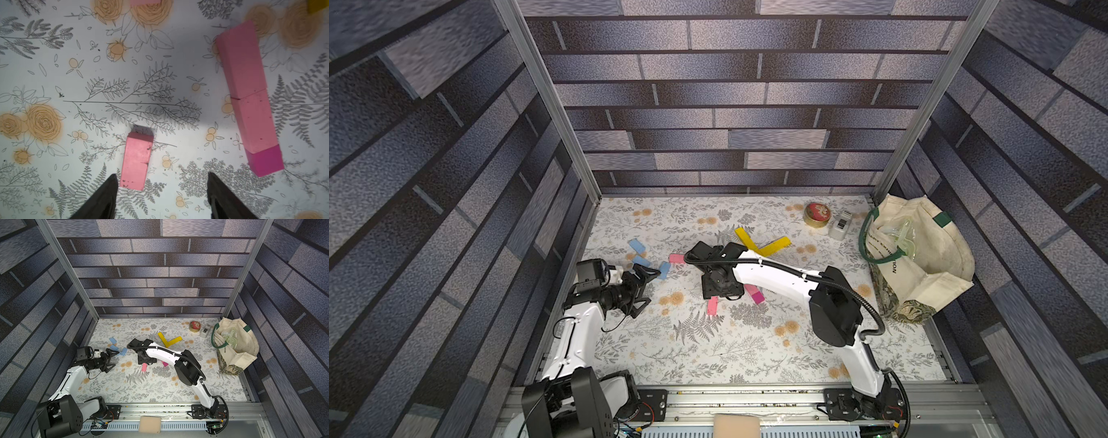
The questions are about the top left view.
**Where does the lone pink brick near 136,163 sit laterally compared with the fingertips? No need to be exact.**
3 cm left

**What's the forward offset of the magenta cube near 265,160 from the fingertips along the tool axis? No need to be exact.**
approx. 4 cm

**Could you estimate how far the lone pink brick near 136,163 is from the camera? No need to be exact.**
approx. 14 cm

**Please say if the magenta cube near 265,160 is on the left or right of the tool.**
right

